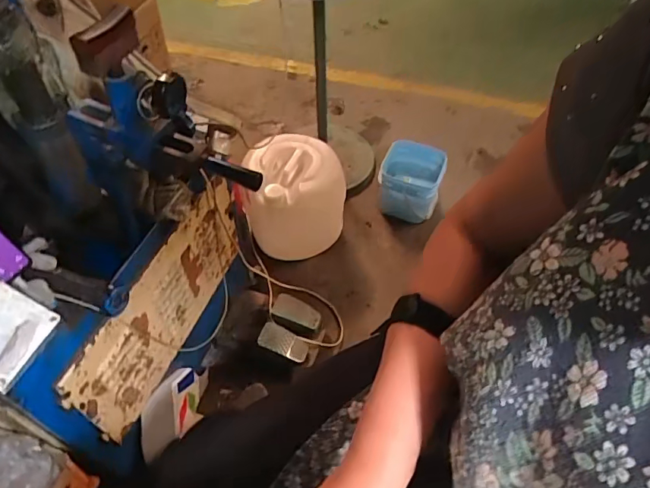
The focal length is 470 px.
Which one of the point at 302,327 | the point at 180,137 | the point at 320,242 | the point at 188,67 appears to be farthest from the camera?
the point at 188,67

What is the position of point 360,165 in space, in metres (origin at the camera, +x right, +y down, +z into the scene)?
(0.141, -0.313, 1.877)

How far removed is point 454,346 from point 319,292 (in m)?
1.263

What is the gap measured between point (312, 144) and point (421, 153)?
1.411ft

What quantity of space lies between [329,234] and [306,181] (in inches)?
10.78

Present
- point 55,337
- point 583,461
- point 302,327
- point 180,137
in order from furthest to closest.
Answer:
point 302,327, point 55,337, point 180,137, point 583,461

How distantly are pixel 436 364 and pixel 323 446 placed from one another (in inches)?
7.96

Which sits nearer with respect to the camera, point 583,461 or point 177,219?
point 583,461

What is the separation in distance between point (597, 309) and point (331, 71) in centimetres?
231.6

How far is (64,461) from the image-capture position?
85.3 cm

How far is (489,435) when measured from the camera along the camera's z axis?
263 mm

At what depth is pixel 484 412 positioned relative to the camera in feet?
0.874

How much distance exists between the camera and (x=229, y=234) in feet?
3.959

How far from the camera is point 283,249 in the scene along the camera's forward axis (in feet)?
5.088

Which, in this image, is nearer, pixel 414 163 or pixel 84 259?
pixel 84 259

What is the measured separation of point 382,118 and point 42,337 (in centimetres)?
175.2

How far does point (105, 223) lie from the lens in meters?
0.869

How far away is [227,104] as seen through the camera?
2422 millimetres

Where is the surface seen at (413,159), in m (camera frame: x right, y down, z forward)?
(0.316, -0.303, 1.682)

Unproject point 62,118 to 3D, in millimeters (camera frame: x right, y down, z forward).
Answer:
(-403, -192, 723)

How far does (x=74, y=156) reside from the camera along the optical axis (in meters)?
0.770

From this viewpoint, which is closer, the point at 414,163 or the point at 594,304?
the point at 594,304

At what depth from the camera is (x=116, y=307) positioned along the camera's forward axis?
773 mm
